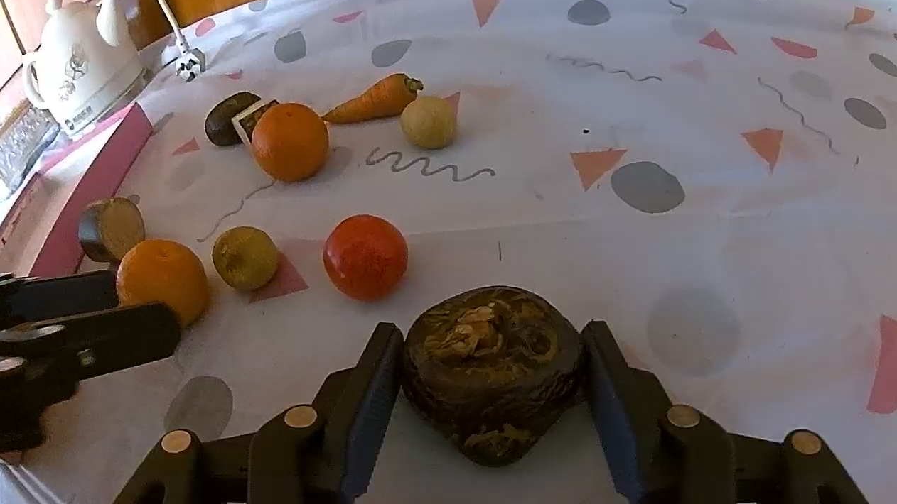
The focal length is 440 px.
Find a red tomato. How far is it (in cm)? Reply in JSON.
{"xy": [363, 253], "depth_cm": 13.3}
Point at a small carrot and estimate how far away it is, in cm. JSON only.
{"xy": [391, 93], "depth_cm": 22.1}
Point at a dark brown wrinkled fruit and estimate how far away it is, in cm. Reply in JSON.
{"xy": [493, 369], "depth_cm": 9.4}
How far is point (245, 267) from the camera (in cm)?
14.3
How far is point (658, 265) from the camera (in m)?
0.136
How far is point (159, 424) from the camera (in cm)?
11.1
